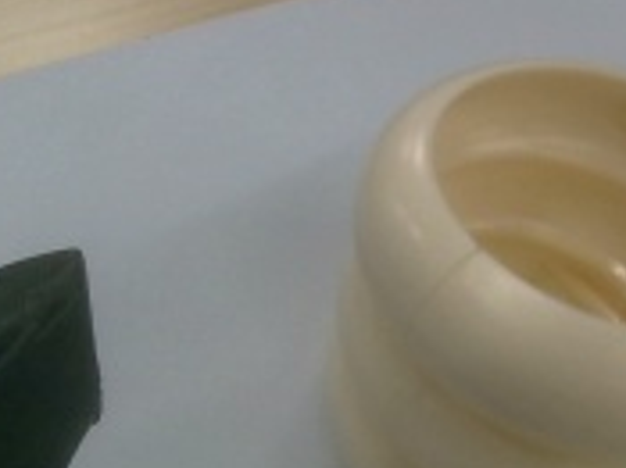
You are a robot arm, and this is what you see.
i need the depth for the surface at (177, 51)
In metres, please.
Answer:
That's 0.333 metres.
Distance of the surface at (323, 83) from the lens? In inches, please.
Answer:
The depth is 13.0 inches.
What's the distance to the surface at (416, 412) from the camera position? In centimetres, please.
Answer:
I'd say 16.3 centimetres.
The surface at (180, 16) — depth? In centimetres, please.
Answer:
It's 39.2 centimetres away.
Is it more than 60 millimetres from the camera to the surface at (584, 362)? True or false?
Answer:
true
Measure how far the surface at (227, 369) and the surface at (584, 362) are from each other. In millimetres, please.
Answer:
About 125 millimetres.
